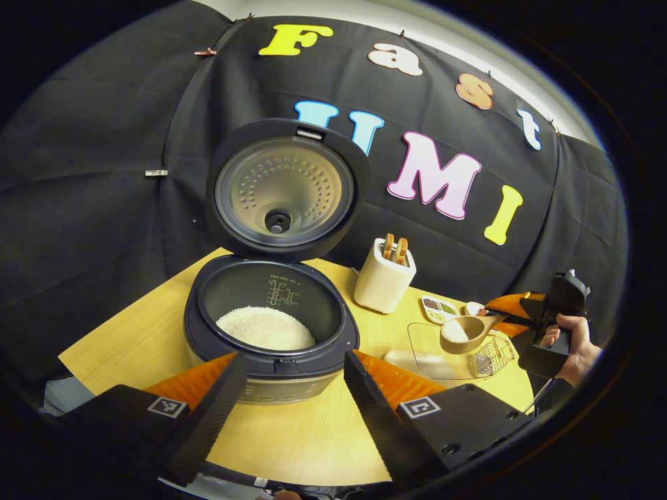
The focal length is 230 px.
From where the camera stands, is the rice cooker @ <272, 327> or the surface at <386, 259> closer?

The rice cooker @ <272, 327>

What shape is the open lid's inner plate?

Round, like a disc

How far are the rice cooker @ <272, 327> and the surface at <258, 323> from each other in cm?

2.4 cm

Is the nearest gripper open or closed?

The nearest gripper is open.

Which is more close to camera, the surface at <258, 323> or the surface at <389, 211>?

The surface at <258, 323>

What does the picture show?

A fisheye view from a gripper facing a wooden table with an open rice cooker, a white knife block-like holder and a hand-held gripper holding a scoop, in front of a black cloth with colourful letters.

